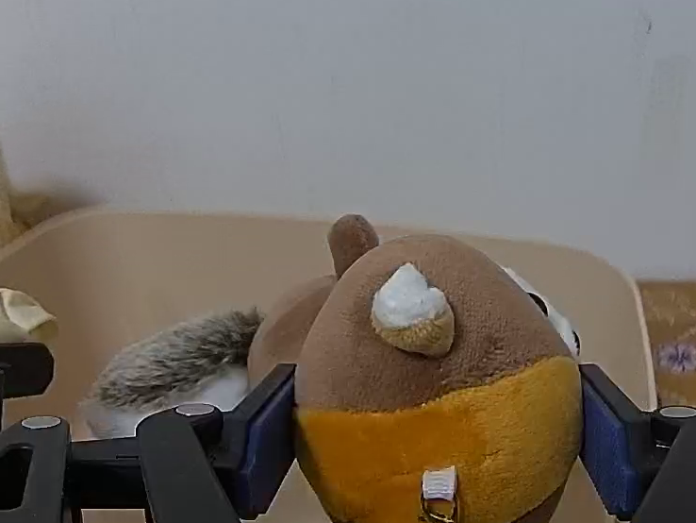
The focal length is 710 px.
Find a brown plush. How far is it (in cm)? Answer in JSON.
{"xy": [488, 401], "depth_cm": 10.5}
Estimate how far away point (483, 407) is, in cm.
10.4
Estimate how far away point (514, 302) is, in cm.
11.6
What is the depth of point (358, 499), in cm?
10.7
